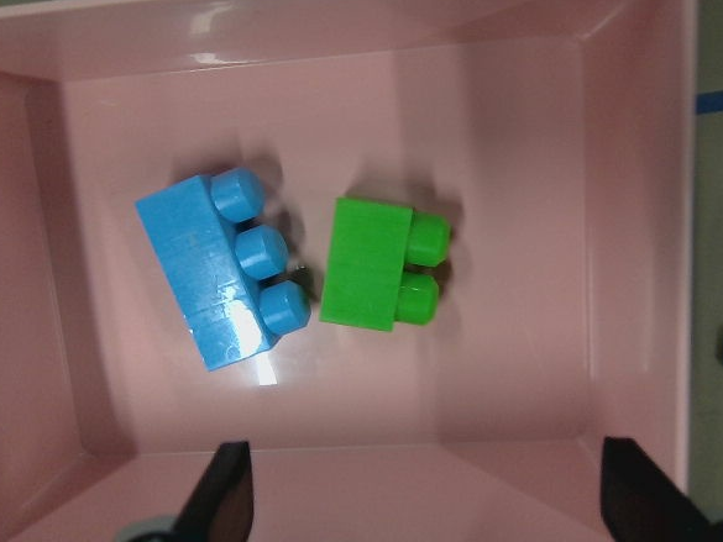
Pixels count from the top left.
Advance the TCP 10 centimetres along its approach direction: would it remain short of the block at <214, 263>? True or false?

true

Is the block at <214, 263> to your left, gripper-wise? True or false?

true

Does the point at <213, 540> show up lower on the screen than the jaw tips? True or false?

True.

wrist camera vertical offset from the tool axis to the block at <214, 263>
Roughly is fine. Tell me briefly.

Estimate: 3 centimetres up.

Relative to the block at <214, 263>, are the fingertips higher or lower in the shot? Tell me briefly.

The fingertips are lower in the shot.

